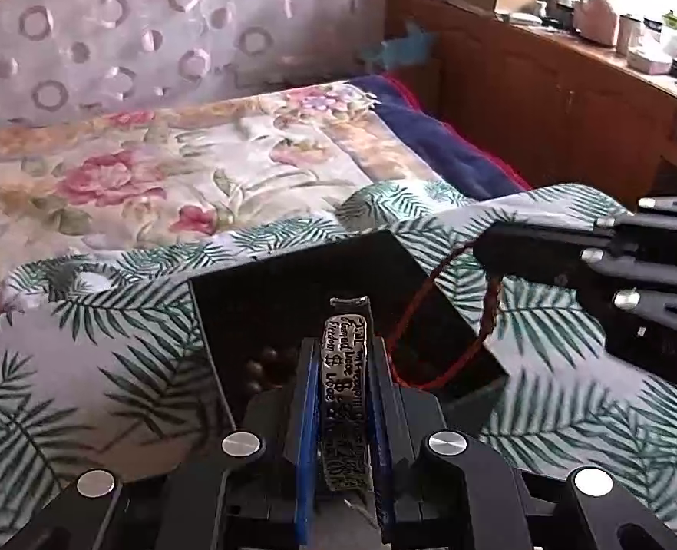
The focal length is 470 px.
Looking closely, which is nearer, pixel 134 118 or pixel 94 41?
pixel 134 118

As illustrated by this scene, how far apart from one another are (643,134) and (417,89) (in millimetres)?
969

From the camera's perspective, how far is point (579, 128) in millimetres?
1326

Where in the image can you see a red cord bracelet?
(440,319)

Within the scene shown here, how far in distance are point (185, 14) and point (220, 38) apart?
197mm

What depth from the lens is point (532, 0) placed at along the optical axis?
4.862 feet

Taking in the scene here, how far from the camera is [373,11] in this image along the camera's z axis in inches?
78.89

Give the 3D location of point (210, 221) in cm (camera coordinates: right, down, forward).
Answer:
(-24.1, -9.8, 86.4)

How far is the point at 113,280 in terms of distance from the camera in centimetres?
63.3

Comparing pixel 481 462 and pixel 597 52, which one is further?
pixel 597 52

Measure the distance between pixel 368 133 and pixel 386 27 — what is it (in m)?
1.212

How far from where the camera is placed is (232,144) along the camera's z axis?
1131 mm

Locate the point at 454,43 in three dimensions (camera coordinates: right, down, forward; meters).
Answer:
(0.472, -0.926, 1.702)

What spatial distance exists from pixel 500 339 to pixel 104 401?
0.841 ft

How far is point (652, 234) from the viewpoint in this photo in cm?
15.1

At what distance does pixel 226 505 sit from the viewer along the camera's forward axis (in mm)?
65

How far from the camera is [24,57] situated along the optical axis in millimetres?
1456
